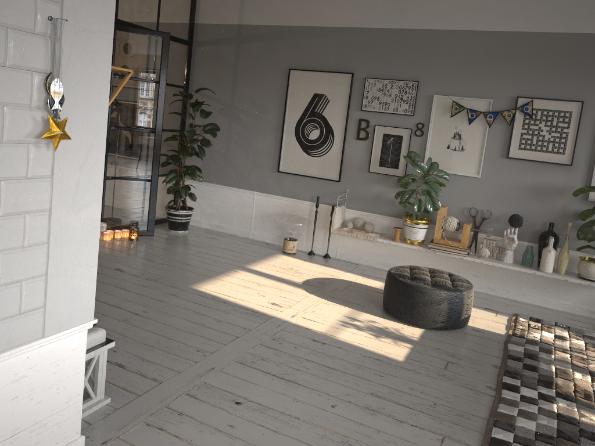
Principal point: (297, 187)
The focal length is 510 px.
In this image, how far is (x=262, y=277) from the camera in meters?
4.93

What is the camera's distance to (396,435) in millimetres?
2579

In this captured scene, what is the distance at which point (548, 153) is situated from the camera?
4.94 metres

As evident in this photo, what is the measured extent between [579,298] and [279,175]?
342 cm

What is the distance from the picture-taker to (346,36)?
578 centimetres

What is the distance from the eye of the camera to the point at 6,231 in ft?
5.56

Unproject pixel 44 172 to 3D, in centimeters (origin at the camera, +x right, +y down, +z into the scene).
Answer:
(-88, -5, 179)

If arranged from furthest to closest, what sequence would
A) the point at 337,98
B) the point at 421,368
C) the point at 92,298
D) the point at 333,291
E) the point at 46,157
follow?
1. the point at 337,98
2. the point at 333,291
3. the point at 421,368
4. the point at 92,298
5. the point at 46,157

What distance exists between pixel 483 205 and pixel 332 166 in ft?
5.54

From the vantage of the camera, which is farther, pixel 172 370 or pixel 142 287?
pixel 142 287

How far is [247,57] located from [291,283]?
299 cm

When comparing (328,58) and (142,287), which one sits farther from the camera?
(328,58)

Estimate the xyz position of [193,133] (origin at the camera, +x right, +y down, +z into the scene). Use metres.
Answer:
(-1.20, -0.62, 5.93)

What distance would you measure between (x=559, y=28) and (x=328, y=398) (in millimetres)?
4049

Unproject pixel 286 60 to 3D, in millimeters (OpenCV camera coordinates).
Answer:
(-128, -1515, 6119)

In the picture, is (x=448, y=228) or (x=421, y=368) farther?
(x=448, y=228)

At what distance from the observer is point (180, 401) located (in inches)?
105

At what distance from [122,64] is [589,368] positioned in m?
5.12

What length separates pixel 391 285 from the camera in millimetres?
4226

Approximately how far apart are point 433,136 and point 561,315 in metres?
2.11

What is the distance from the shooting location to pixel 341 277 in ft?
17.1

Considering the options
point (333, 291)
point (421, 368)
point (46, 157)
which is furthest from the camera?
point (333, 291)

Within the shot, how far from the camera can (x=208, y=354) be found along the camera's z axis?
3.21 m
